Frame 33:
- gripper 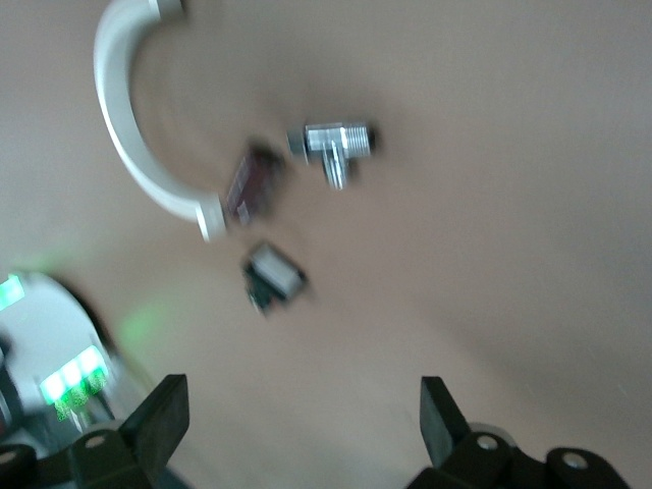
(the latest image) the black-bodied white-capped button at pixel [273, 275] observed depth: 331 mm
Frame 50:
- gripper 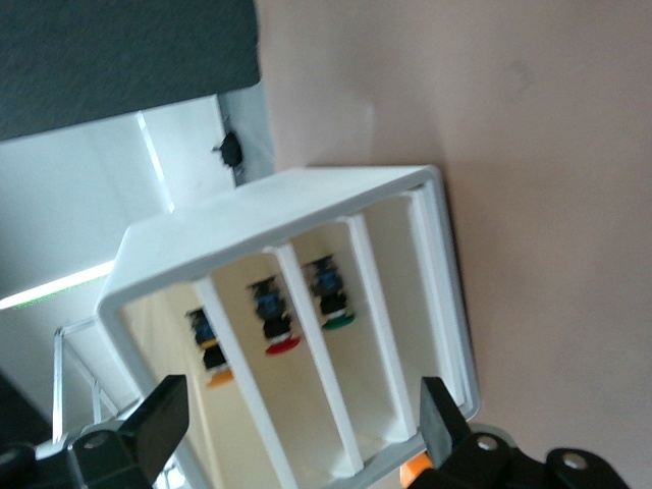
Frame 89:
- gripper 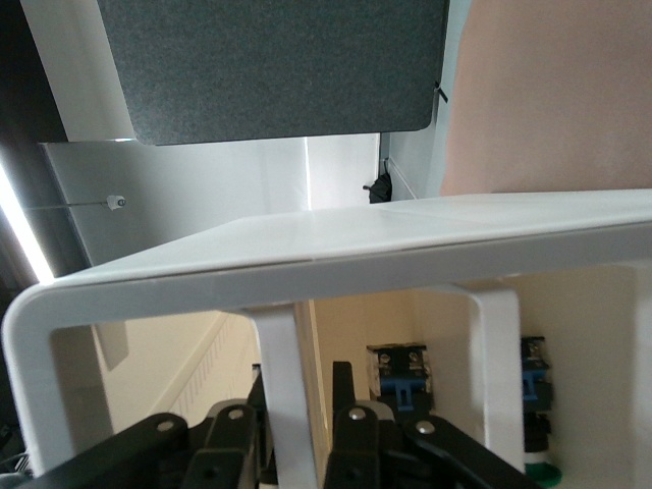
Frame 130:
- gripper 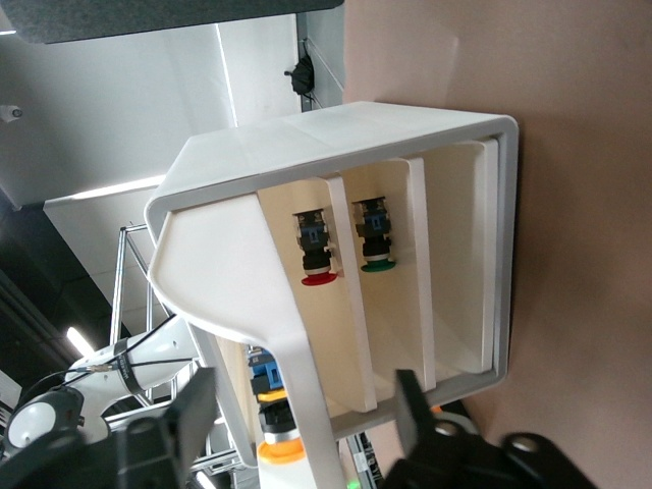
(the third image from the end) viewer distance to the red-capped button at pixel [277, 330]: 413 mm
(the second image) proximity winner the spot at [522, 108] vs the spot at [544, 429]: The spot at [522, 108]
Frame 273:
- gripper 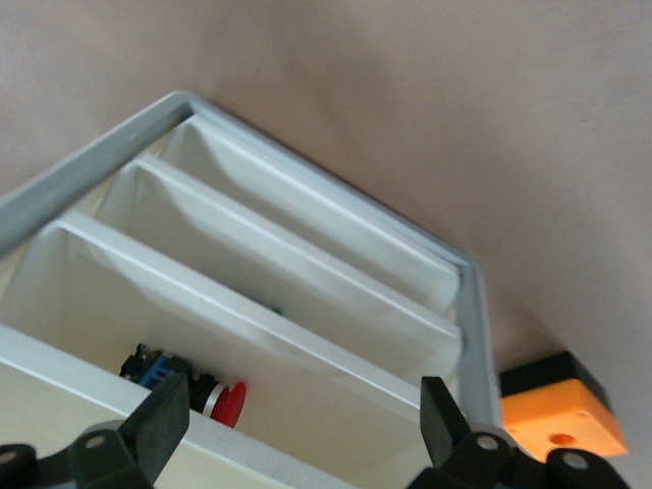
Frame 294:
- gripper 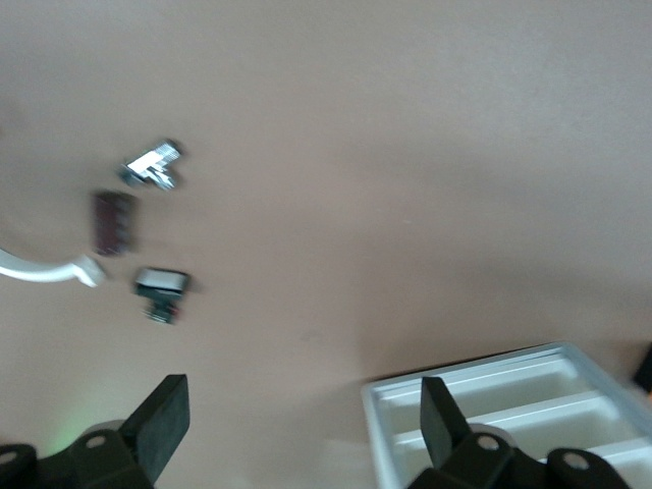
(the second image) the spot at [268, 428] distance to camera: 326 mm
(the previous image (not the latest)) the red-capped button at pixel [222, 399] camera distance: 250 mm
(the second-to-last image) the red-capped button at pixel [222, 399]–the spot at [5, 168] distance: 373 mm
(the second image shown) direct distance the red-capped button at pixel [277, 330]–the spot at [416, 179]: 207 mm
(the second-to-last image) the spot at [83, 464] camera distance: 95 mm
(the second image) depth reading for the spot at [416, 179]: 342 mm
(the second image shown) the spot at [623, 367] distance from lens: 263 mm
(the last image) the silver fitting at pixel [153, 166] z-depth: 369 mm
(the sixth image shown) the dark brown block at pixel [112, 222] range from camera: 383 mm
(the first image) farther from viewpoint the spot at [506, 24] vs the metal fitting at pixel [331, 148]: The metal fitting at pixel [331, 148]
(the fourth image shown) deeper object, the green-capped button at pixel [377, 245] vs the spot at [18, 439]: The spot at [18, 439]
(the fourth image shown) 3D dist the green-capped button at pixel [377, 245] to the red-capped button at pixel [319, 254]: 63 mm
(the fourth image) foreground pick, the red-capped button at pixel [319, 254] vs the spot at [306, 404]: The spot at [306, 404]
